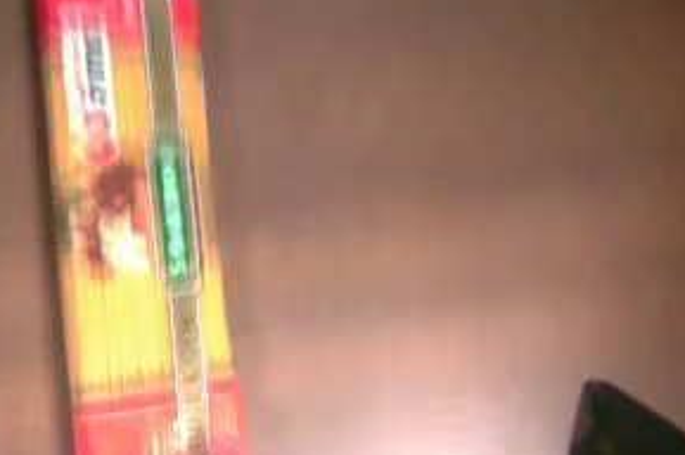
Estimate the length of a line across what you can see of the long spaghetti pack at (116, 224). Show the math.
Real size ≈ 8.0 cm
Edges: (58, 231), (211, 213)
Size in pixels = √((211 - 58)² + (231 - 213)²) = 154 px
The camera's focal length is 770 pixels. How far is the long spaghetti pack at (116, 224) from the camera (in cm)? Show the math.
Distance from the camera = focal length × real size / size in pixels = 770 × 8.0 / 154 = 40.0 cm
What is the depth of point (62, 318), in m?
0.410
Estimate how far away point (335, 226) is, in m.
0.452
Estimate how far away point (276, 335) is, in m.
0.431
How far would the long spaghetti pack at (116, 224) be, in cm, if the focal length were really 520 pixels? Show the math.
Distance from the camera = focal length × real size / size in pixels = 520 × 8.0 / 154 = 27.0 cm
